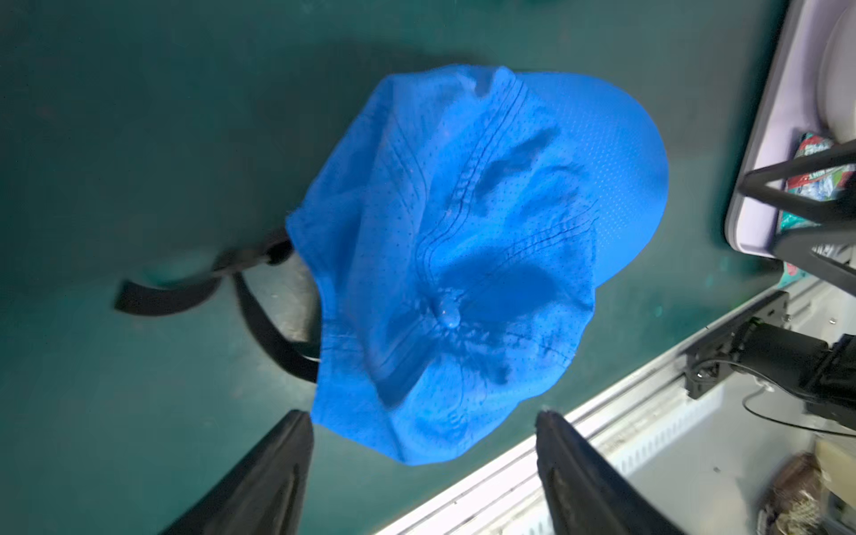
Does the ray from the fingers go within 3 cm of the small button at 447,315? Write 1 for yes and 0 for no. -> 1
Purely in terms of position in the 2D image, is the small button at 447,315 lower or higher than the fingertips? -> higher
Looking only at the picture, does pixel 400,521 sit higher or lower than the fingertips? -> lower
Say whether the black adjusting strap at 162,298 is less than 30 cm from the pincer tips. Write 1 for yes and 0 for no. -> 1
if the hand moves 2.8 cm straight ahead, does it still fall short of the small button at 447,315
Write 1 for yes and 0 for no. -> 1
